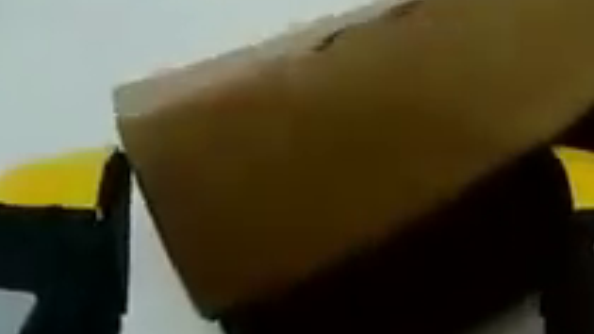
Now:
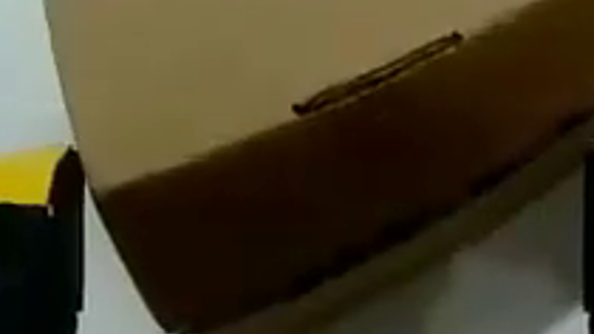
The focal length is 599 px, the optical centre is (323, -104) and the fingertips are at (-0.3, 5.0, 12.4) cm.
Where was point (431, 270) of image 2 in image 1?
[478, 327]
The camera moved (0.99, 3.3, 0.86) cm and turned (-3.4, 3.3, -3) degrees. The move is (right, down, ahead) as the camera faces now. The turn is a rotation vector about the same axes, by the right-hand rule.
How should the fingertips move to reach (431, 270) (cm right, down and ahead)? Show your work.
Same point in image 1: (478, 327)
Lens distortion: too large to triangulate
Depth ≈ 21.6 cm
Right of the camera ≈ 4.6 cm
Down from the camera ≈ 15.9 cm
Offset = (right, down, depth) - fingertips = (4.6, 15.9, 21.6) - (-0.3, 5.0, 12.4) = (4.9, 10.9, 9.2) cm
Between the fingers? no
